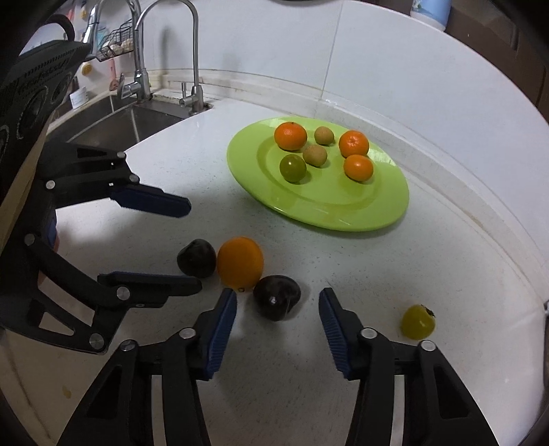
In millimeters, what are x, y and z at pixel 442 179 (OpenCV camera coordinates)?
(264, -90, 254)

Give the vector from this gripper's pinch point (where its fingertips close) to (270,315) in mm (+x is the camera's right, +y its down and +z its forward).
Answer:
(-5, 13, -4)

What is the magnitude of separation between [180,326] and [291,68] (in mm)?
407

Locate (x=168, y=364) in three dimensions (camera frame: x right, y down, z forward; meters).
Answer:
(-0.036, 0.043, 0.054)

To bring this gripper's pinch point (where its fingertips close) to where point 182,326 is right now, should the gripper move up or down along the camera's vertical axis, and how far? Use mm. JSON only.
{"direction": "down", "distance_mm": 26}

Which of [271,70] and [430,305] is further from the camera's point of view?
[271,70]

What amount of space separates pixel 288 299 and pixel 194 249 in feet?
0.234

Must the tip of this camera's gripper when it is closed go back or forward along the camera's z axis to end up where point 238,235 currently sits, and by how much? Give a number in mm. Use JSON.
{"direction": "forward", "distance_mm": 48}

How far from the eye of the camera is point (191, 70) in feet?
1.283

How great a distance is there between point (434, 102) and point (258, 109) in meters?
0.310

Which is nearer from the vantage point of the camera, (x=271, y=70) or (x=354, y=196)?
(x=354, y=196)

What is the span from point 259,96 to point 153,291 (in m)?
0.399

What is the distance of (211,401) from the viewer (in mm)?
100

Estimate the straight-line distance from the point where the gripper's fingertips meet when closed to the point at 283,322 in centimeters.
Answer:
2.6

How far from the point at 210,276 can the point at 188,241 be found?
39 mm

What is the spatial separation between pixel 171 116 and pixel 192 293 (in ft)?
1.335

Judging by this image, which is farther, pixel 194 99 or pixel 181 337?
pixel 194 99

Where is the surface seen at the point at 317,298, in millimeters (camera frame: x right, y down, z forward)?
(30, 47, 152)

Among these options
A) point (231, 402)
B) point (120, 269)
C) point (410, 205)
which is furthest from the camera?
point (410, 205)

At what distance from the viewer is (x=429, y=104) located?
0.674ft

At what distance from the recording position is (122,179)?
0.107 metres

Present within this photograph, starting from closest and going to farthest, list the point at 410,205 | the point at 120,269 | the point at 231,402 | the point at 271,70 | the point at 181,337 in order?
the point at 181,337, the point at 231,402, the point at 120,269, the point at 410,205, the point at 271,70

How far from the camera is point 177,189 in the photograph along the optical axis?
20.3 centimetres

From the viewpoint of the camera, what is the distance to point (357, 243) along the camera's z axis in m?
0.187

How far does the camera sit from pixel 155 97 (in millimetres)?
430

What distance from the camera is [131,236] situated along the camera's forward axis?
0.536ft

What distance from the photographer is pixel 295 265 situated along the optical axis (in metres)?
0.167
